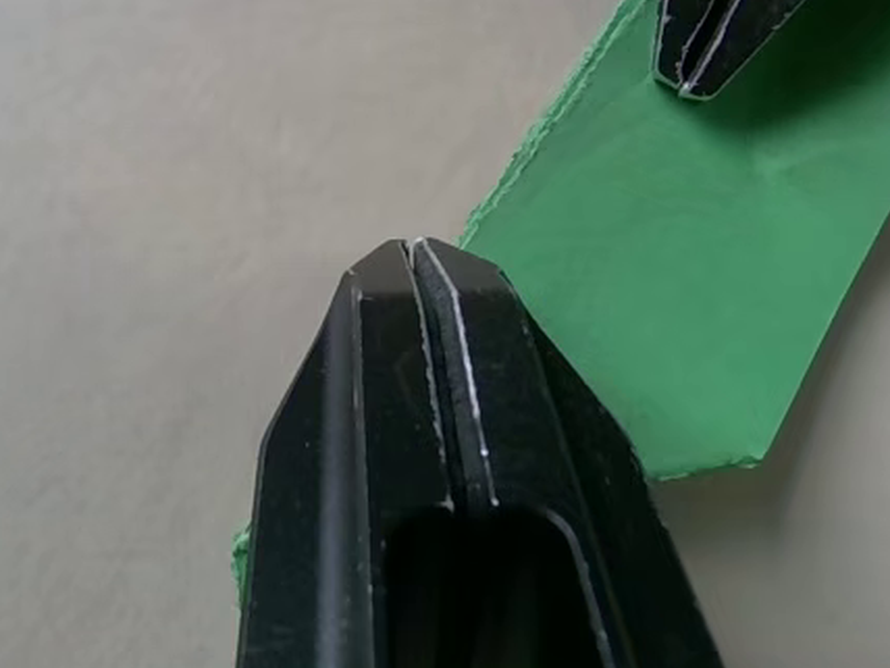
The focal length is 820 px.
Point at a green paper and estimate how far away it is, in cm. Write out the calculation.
Pixel: (683, 240)
Edge pixels: (563, 91), (866, 252)
Size in the image = √((866 − 563)² + (252 − 91)²) = 343 px
Actual size ≈ 4.5 cm
Distance from the camera = focal length × actual size / size in the image = 820 × 4.5 / 343 = 10.8 cm
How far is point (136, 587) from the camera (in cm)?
9.1
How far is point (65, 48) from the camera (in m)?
0.121
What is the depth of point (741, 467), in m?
0.099
